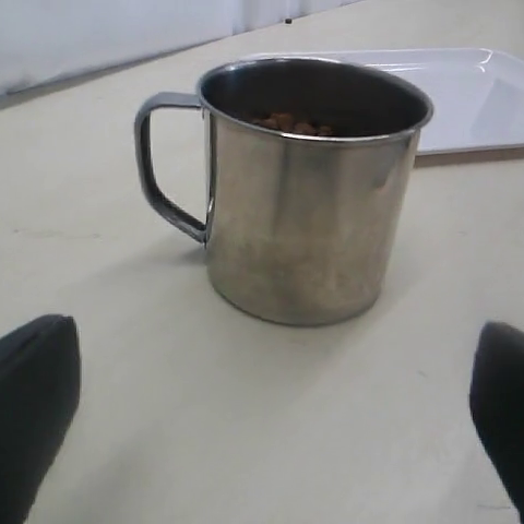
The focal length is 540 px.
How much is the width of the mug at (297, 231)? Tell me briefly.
10.1 cm, roughly.
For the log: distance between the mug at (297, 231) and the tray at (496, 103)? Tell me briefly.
Around 30.2 cm.
